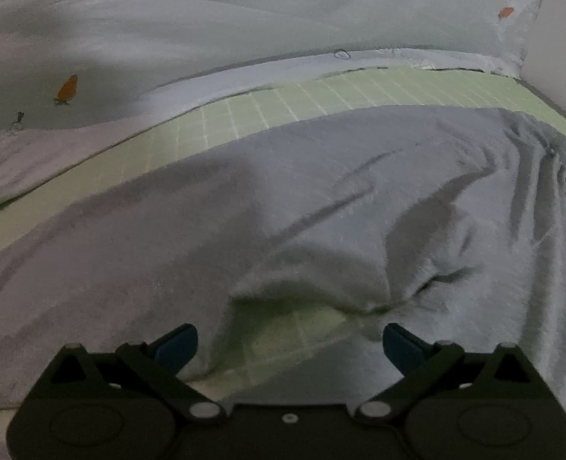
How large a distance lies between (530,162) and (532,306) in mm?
207

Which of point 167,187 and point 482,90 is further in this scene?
point 482,90

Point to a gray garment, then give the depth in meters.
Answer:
(326, 202), 0.230 meters

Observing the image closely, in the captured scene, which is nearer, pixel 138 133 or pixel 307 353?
pixel 307 353

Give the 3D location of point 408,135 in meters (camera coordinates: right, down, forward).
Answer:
(0.136, -0.106, 0.285)

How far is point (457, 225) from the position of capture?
19.5 cm

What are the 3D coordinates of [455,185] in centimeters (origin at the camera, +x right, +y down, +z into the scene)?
(15.6, -4.3, 22.9)

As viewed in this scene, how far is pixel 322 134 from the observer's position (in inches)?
11.66

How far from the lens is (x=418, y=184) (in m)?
0.233

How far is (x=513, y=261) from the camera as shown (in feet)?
0.571

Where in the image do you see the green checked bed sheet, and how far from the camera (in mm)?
(271, 100), 365 mm

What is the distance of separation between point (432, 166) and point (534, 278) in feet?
0.463

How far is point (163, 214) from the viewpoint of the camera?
246 mm

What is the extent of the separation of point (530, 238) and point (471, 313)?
4.38 inches

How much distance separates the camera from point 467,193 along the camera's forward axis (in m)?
0.221

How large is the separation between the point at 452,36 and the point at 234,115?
1.484 ft

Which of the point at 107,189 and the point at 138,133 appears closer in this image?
the point at 107,189

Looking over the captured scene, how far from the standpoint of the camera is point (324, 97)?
1.172ft

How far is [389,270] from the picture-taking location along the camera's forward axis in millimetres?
182
